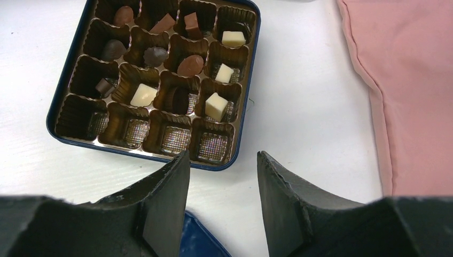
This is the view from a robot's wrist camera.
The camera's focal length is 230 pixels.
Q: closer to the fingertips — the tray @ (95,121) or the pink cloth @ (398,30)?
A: tray
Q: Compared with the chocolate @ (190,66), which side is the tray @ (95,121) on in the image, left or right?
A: left
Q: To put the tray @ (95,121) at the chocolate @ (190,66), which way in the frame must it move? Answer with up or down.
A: up
